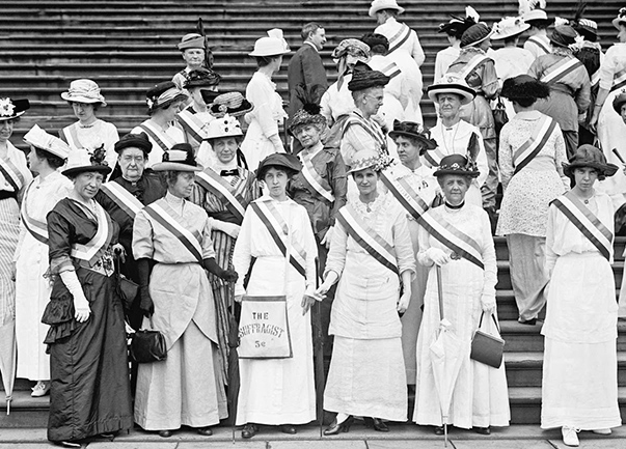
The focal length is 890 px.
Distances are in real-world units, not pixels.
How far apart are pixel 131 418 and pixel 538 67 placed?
16.2 ft

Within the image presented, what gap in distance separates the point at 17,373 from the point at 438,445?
317 cm

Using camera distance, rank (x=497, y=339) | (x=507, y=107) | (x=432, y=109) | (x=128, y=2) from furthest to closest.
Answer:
(x=128, y=2)
(x=432, y=109)
(x=507, y=107)
(x=497, y=339)

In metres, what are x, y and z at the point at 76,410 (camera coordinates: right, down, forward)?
(-1.62, 1.27, 6.09)

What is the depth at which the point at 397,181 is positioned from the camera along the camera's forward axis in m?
6.69

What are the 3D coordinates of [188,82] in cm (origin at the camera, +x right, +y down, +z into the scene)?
(-114, -130, 813)

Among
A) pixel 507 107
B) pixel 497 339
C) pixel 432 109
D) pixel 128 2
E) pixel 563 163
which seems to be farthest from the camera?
pixel 128 2

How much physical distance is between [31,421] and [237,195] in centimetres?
225

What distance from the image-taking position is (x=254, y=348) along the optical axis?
20.6 ft

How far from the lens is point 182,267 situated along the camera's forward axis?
6.37 m

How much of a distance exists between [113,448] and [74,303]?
3.35 feet

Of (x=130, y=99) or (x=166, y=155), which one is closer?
(x=166, y=155)

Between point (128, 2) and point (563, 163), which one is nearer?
point (563, 163)

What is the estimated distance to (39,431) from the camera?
253 inches

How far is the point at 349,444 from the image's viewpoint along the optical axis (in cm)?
617

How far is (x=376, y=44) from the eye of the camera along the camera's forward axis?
8.67m

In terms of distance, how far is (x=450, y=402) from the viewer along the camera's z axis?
6.28 m

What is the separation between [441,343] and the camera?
6.18 metres

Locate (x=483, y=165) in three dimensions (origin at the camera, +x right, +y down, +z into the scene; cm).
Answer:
(136, -47, 718)

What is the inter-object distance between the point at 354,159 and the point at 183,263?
4.68ft

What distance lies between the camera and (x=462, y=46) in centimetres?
860

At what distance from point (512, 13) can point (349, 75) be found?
611 cm

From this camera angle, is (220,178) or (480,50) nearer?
(220,178)
